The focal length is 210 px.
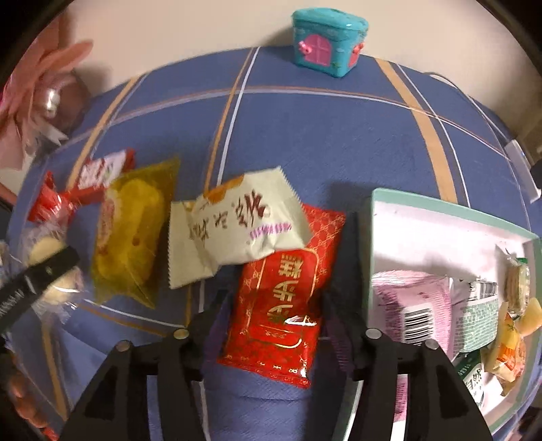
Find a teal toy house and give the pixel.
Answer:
(329, 44)

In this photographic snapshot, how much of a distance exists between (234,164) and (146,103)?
0.633 ft

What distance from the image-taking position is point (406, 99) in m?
0.180

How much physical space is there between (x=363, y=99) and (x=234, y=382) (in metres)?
0.286

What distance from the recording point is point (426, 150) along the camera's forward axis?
15.5cm

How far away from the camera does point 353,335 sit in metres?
0.075

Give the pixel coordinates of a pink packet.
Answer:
(413, 299)

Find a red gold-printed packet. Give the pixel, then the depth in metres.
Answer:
(285, 305), 0.112 metres

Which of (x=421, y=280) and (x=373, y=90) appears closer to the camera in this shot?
(x=421, y=280)

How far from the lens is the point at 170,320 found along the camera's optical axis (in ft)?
0.410

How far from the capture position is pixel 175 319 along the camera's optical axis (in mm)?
125

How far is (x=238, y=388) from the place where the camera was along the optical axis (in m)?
0.110

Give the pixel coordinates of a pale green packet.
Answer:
(479, 315)

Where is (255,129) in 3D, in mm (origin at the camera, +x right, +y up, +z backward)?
(-16, 96, -165)

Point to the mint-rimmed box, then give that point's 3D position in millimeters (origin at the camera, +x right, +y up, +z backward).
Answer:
(379, 217), at (76, 15, -136)

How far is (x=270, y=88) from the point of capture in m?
0.185

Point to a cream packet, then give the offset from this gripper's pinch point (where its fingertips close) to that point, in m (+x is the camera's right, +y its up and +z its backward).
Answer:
(244,227), offset (-0.017, 0.042, 0.016)

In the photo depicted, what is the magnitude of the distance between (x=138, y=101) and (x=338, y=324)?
0.347 m

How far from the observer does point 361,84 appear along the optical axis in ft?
0.615

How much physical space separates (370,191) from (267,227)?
8.9 cm

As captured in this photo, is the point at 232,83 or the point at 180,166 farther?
the point at 232,83

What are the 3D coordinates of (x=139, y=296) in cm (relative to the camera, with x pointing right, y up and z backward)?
(-8.6, -3.7, -10.9)

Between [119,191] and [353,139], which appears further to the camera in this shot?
[353,139]
